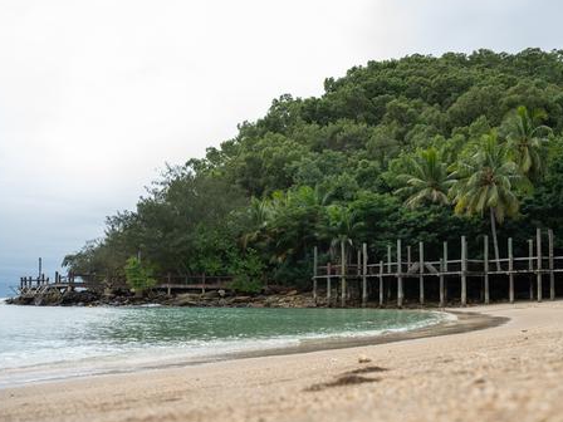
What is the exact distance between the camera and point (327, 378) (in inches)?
312

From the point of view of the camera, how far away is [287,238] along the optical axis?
52.9 m

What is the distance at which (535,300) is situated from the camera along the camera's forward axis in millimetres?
36832

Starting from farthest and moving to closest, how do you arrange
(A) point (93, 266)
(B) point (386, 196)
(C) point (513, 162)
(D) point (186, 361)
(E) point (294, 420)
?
(A) point (93, 266), (B) point (386, 196), (C) point (513, 162), (D) point (186, 361), (E) point (294, 420)

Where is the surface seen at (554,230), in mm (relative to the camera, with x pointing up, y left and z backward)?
(-1285, -18054, -41496)

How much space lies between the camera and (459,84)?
257ft

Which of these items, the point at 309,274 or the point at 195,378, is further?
the point at 309,274

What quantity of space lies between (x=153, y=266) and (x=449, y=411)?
57.3 m

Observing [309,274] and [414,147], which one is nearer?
[309,274]

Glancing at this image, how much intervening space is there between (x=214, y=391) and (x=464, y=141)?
5352cm

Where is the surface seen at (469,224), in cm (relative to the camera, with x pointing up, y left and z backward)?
(-89, -1267, -4264)

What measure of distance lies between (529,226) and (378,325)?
74.6 ft

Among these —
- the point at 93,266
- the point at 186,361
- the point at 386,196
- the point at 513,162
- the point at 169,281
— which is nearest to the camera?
the point at 186,361

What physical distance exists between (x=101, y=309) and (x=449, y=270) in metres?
26.7

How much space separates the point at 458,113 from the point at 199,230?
31757 mm

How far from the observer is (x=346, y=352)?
1319 cm

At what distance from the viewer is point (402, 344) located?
1411 cm

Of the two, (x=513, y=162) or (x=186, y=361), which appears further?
(x=513, y=162)

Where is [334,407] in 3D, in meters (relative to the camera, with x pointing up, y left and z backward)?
(-1.59, -0.43, -5.14)

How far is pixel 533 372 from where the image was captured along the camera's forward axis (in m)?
5.84

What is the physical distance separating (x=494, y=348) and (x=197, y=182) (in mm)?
53070

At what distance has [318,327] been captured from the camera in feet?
80.7

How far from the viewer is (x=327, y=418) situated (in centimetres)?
465
